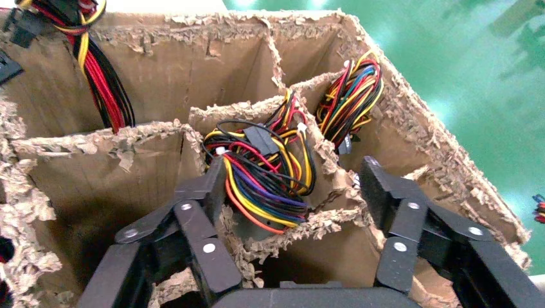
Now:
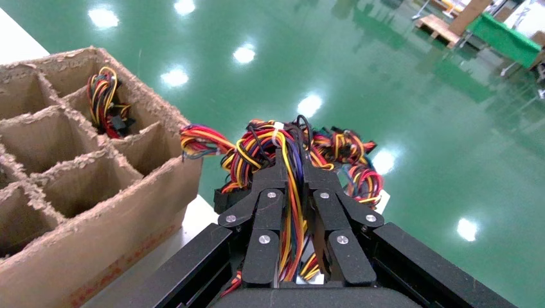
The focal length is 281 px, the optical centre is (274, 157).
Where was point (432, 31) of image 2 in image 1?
out of view
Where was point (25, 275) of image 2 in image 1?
out of view
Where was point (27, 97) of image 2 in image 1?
[235, 69]
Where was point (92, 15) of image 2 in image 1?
out of view
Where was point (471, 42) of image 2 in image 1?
out of view
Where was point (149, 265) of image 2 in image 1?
out of view
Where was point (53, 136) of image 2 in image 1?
hidden
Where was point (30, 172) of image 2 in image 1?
hidden
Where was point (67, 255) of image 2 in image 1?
out of view
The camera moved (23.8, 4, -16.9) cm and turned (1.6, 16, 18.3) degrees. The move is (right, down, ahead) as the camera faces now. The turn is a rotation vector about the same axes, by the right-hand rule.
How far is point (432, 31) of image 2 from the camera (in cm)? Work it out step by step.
In image 1: out of view, so can't triangulate
Depth ≈ 430.2 cm
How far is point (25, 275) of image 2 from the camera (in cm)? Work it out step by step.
In image 1: out of view, so can't triangulate
Depth ≈ 26.8 cm
